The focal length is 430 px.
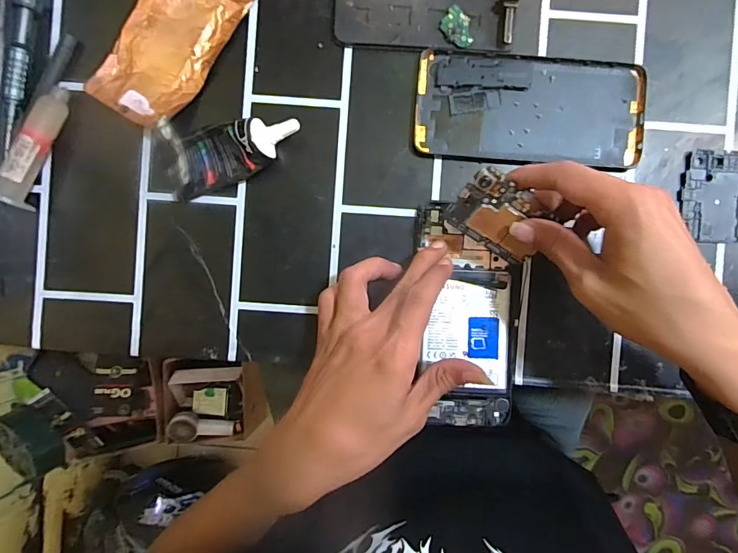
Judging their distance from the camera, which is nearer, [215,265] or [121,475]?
[215,265]

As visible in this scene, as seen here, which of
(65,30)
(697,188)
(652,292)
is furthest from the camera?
(65,30)

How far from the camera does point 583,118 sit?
0.299m

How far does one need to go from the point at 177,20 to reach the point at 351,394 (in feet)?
0.959

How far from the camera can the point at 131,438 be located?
3.310ft

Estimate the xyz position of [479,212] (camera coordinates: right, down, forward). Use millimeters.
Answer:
(70, -40, 265)

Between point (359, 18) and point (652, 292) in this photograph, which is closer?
point (652, 292)

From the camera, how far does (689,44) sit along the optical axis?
0.295m

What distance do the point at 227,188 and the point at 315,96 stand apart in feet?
0.304

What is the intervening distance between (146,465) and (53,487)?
0.673 ft

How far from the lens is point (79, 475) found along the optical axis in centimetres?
103.8

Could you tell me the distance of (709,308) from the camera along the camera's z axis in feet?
0.618

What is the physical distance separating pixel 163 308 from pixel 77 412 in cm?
83.1

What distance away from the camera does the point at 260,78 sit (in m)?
0.322

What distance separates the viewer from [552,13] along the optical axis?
0.301 meters

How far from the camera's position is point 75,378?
0.998 metres

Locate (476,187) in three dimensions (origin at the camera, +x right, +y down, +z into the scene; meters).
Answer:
(0.066, -0.054, 0.255)

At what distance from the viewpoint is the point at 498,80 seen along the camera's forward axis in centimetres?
30.1

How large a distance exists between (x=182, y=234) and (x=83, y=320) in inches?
3.73

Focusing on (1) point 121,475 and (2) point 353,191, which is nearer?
(2) point 353,191

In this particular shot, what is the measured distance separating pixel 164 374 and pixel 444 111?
93.7cm

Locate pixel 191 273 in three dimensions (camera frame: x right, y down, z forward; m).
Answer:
(-0.128, -0.002, 0.326)

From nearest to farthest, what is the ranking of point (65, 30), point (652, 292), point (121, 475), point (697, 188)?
point (652, 292) < point (697, 188) < point (65, 30) < point (121, 475)
